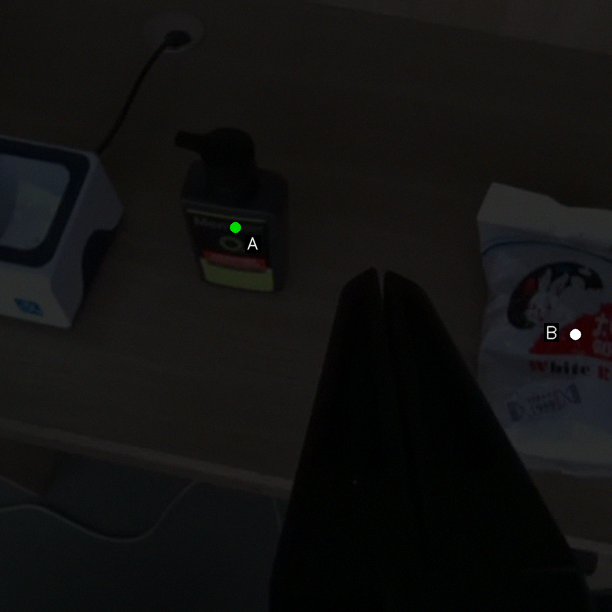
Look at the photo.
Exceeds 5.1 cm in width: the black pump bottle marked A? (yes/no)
yes
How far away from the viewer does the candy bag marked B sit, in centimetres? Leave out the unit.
41.4
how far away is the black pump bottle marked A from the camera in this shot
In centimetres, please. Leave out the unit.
37.4
